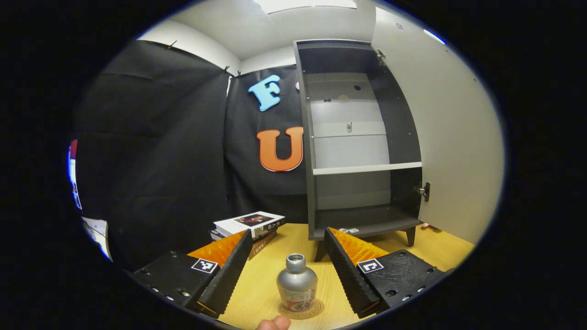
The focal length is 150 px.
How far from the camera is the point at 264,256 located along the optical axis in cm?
43.6

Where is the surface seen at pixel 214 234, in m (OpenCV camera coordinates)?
(-0.287, 0.290, 0.435)

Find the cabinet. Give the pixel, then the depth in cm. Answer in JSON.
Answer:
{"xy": [362, 142], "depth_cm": 57.8}

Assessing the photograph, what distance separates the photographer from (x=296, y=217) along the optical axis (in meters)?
0.787

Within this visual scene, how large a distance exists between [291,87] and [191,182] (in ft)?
3.126

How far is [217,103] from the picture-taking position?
86.2 centimetres

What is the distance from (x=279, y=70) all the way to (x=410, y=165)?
1203 mm

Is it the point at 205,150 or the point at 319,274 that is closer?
the point at 319,274

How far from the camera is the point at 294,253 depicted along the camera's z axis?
46.3 cm

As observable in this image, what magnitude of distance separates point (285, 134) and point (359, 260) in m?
0.816

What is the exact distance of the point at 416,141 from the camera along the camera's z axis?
331 millimetres

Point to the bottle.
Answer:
(297, 284)

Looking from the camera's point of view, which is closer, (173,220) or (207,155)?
(173,220)

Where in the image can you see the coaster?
[301, 310]

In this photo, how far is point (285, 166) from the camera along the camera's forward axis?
808 millimetres

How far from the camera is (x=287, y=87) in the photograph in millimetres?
919

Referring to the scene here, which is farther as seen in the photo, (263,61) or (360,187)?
(263,61)

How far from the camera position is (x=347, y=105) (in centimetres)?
60.1

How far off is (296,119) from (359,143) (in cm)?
42.5

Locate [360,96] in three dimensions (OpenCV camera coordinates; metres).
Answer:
(0.336, -0.391, 0.589)

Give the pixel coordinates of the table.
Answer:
(266,284)
